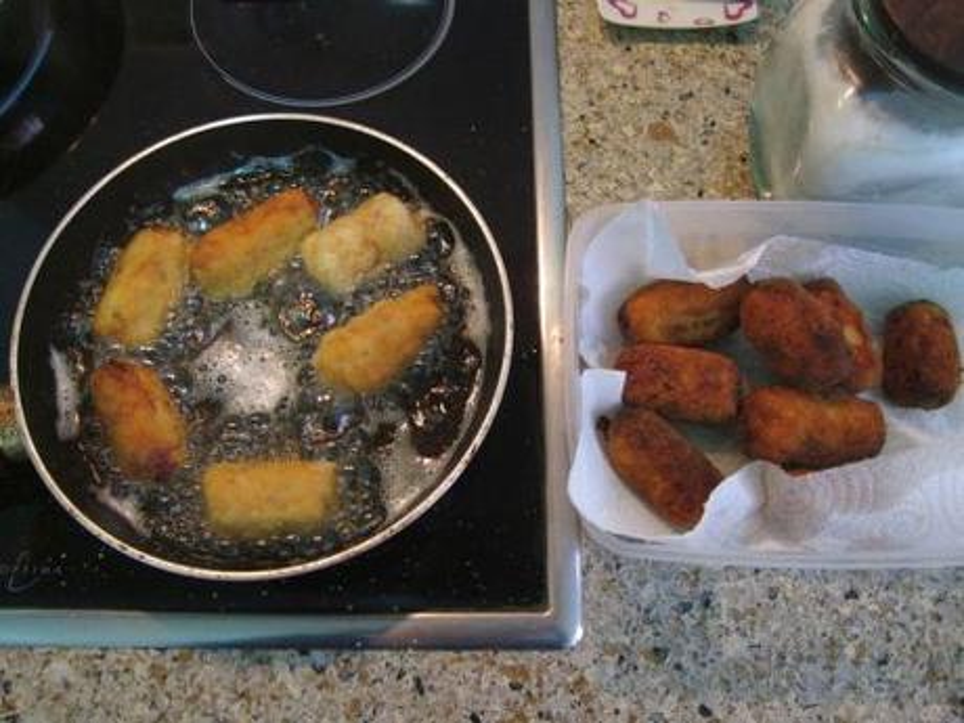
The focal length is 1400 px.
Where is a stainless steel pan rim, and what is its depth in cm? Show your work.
Pixel: (363, 541)
Endpoints: (53, 491), (493, 239)
Size in pixels = √((493 − 53)² + (491 − 239)²) = 507 px
Real size ≈ 25.0 cm
Distance = focal length × real size / size in pixels = 1400 × 25.0 / 507 = 69.0 cm
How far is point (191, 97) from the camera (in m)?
0.852
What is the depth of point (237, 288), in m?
0.782
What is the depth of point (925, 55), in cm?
67.4
